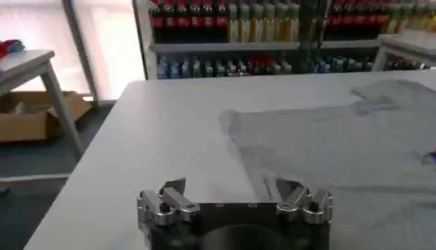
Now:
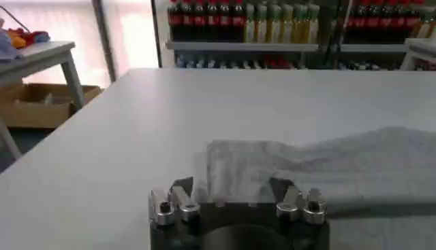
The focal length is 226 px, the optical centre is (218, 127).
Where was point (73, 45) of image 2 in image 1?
[53, 55]
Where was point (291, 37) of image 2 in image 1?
[274, 36]
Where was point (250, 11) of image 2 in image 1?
[233, 11]
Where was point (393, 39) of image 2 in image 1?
[367, 34]
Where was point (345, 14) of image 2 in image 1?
[324, 11]
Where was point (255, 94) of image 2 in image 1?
[263, 107]
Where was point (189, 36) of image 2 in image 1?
[173, 37]
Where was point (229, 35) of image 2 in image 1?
[213, 35]
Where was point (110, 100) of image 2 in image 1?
[121, 123]
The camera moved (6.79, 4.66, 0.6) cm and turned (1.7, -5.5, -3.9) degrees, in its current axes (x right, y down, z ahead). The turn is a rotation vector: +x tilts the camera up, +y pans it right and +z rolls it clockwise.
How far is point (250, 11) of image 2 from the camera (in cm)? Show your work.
Same point in image 1: (233, 11)
Lens distortion: small
Corrected for the turn = (233, 11) rotated by (-1.7, 5.5, 3.9) degrees = (262, 20)
Parallax in x = 262 - 250 = 12 px
Pixels from centre = 262 - 218 = 44 px
Depth = (focal length * move right - pixels from centre * move ahead) / parallax = (226 * 6.79 - 44 * 0.6) / 12 = (1534.54 - 26.4) / 12 = 1508.14 / 12 = 125.7 cm
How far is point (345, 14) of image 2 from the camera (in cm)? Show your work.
Same point in image 1: (324, 11)
Lens distortion: small
Corrected for the turn = (324, 11) rotated by (-1.7, 5.5, 3.9) degrees = (358, 22)
Parallax in x = 358 - 345 = 13 px
Pixels from centre = 358 - 218 = 140 px
Depth = (focal length * move right - pixels from centre * move ahead) / parallax = (226 * 6.79 - 140 * 0.6) / 13 = (1534.54 - 84) / 13 = 1450.54 / 13 = 111.6 cm
